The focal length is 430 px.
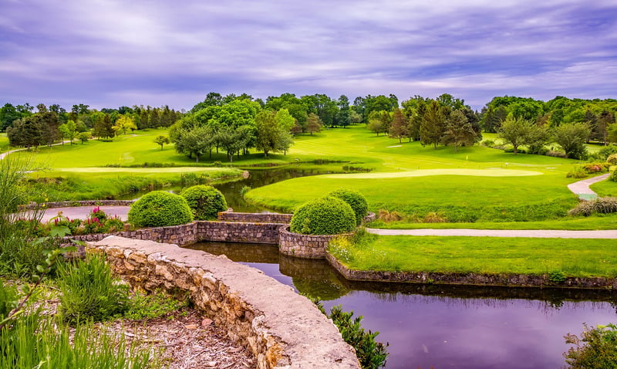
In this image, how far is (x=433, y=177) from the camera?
32469mm

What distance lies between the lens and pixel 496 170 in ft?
128

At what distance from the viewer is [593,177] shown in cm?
3114

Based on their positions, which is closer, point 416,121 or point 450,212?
point 450,212

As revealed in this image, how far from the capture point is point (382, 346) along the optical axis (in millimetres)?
9000

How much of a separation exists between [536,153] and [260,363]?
64225 mm

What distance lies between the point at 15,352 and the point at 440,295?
10866 millimetres

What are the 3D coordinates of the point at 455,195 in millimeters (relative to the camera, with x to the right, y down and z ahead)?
(8778, 668, 25609)

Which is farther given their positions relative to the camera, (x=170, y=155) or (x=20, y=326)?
(x=170, y=155)

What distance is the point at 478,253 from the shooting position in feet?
47.6

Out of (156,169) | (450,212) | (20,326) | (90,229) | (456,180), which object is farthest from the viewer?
(156,169)

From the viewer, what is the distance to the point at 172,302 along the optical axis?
718cm

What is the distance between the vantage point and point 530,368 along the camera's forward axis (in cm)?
857

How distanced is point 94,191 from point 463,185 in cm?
2608

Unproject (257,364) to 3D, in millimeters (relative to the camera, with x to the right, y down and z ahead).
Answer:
(-584, 2081, 4953)

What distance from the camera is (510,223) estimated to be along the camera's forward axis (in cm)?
1880

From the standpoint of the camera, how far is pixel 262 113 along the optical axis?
2667 inches

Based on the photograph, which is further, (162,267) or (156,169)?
(156,169)

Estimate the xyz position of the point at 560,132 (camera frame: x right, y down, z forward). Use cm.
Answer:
(3328, -688, 5666)

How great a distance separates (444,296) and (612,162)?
32101 mm

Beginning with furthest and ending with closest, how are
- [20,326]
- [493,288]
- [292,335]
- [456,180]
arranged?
[456,180], [493,288], [292,335], [20,326]

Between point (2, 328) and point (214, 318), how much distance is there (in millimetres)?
2888

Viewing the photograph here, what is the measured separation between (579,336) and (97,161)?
6087 cm
